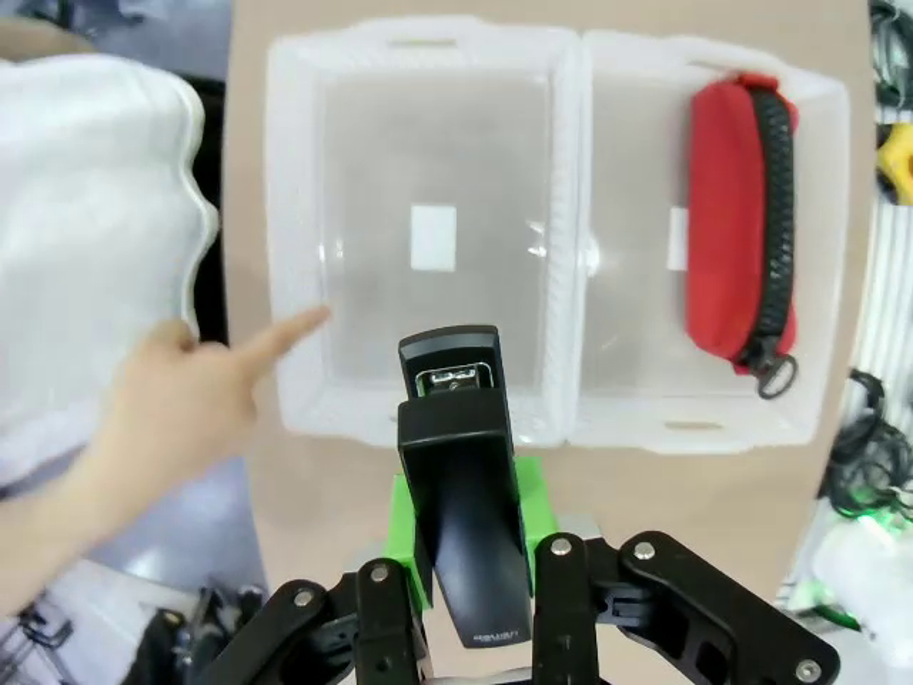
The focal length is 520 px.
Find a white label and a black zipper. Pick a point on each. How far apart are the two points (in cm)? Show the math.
White label: at (432, 220), depth ≈ 40.2 cm
Black zipper: at (775, 370), depth ≈ 33.4 cm
Difference in the image plane ≈ 28.1 cm
Depth difference = 40.2 - 33.4 = 6.8 cm
Distance = sqrt(difference in the image plane^2 + depth difference^2) = sqrt(28.1^2 + 6.8^2) = 28.9 cm
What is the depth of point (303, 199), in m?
0.382
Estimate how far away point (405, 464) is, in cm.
11.9
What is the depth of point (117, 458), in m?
0.232
